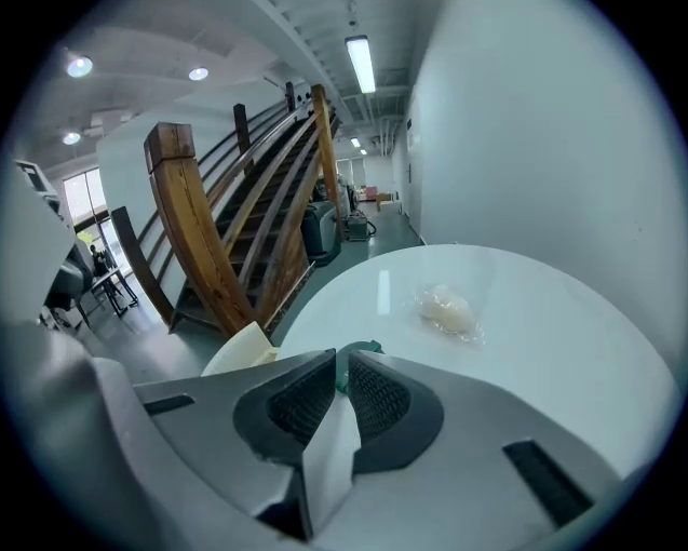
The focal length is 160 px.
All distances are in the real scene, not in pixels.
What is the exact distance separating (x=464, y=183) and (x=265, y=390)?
1.274 metres

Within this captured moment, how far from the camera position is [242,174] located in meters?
2.120

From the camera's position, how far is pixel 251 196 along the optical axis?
2.689 feet

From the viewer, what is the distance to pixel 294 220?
1457 mm

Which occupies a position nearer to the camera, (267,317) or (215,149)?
(267,317)

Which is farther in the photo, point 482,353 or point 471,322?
point 471,322

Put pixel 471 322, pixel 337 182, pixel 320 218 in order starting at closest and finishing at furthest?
pixel 471 322, pixel 320 218, pixel 337 182

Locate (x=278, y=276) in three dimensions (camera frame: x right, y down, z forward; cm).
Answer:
(-52.6, 0.5, 125.6)

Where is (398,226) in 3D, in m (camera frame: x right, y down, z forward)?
(1.065, -0.970, 3.067)

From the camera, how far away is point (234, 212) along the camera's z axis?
179.5 centimetres

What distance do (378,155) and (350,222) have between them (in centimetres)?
280.7

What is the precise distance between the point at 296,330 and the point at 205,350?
4.841 feet

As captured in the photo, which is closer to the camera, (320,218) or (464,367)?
(464,367)

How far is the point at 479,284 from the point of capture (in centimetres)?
21.3

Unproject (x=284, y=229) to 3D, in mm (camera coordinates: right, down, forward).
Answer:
(-512, -395, 1337)

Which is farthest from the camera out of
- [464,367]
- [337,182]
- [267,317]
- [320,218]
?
[337,182]

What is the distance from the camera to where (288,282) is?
4.620ft

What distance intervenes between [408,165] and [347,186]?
48.25 inches

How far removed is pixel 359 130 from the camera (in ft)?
10.794

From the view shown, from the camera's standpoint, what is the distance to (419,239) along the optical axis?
2.261 meters

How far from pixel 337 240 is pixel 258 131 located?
263.6 cm

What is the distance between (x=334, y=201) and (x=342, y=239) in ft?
1.929

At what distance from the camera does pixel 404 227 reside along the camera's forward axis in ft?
9.768
